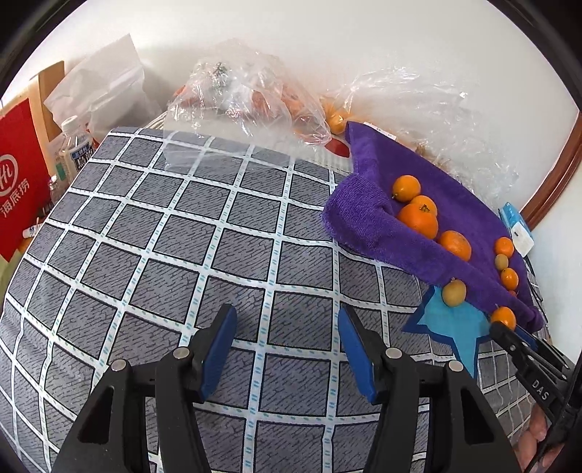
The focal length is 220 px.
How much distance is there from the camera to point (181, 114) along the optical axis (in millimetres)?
183

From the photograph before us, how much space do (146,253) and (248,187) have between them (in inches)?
3.87

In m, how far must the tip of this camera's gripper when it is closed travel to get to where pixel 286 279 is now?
0.02

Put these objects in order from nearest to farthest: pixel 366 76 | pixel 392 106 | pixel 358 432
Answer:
pixel 358 432 < pixel 366 76 < pixel 392 106

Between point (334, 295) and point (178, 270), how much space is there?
0.10m

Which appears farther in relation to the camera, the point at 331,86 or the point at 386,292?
the point at 331,86

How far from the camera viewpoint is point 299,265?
149mm

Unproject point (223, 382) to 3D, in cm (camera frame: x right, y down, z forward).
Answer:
(-3.3, 6.8, 9.9)

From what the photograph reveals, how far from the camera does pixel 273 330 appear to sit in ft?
0.40

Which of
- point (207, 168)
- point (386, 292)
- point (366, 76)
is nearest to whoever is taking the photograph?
point (386, 292)

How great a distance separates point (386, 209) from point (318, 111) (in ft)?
0.45

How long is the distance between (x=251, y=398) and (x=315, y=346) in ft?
0.15

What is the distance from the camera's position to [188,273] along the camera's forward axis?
0.13m

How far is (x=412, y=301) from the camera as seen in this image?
0.515 feet

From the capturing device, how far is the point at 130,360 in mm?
86

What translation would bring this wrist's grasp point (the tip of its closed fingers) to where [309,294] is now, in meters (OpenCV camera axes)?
(0.014, -0.009, 0.005)

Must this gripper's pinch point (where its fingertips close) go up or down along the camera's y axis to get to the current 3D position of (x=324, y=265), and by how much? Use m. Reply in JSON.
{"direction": "up", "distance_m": 0.026}

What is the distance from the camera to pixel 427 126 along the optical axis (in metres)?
0.31

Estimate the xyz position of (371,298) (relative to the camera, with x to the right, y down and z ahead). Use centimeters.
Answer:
(6.0, 3.3, 15.1)

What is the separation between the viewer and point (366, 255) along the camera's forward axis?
171 mm

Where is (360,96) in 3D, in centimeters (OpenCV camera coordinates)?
(12.1, -25.5, 28.7)

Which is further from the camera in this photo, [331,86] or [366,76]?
[331,86]

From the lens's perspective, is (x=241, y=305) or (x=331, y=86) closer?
(x=241, y=305)

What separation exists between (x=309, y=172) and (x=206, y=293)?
149 millimetres

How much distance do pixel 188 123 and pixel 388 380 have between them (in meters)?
0.26

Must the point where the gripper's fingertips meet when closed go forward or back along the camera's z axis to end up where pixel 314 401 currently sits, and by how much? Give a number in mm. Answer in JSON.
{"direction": "back", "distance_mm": 29}

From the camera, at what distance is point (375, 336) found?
8.6 cm
